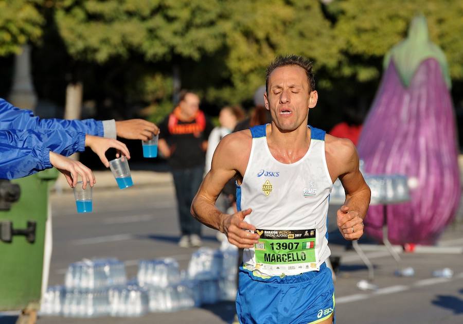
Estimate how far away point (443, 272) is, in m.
20.584
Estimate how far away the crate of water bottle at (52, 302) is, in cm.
1680.3
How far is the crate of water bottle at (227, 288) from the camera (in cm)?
1808.8
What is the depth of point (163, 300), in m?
17.060
